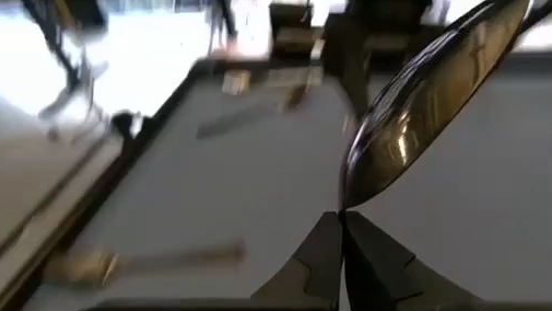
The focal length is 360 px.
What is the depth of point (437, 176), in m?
0.43
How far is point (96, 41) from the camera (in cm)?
336.9
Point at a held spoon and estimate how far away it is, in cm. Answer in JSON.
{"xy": [433, 89], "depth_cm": 10.6}
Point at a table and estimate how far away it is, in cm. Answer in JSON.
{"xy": [163, 211], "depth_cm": 43.6}
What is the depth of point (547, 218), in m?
0.37
